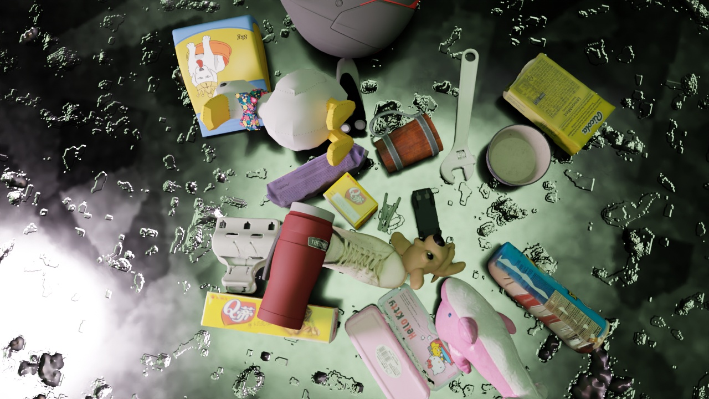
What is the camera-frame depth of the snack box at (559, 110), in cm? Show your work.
Edges: (520, 72), (594, 133)
Real size parallel to the image plane ≈ 18.3 cm
Size in pixels = √((594 - 520)² + (133 - 72)²) = 96 px
Focal length ≈ 510 px
Distance = focal length · real size / size in pixels = 510 · 18.3 / 96 = 97.2 cm
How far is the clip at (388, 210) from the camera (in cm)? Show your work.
Edges: (388, 194), (377, 229)
Real size parallel to the image plane ≈ 7.1 cm
Size in pixels = √((388 - 377)² + (229 - 194)²) = 37 px
Distance = focal length · real size / size in pixels = 510 · 7.1 / 37 = 97.9 cm
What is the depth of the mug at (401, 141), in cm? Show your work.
Edges: (376, 148), (434, 125)
Real size parallel to the image plane ≈ 11.8 cm
Size in pixels = √((434 - 376)² + (148 - 125)²) = 62 px
Distance = focal length · real size / size in pixels = 510 · 11.8 / 62 = 97.1 cm
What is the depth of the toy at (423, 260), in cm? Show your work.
Edges: (395, 231), (420, 288)
Real size parallel to the image plane ≈ 11.2 cm
Size in pixels = √((420 - 395)² + (288 - 231)²) = 62 px
Distance = focal length · real size / size in pixels = 510 · 11.2 / 62 = 92.1 cm
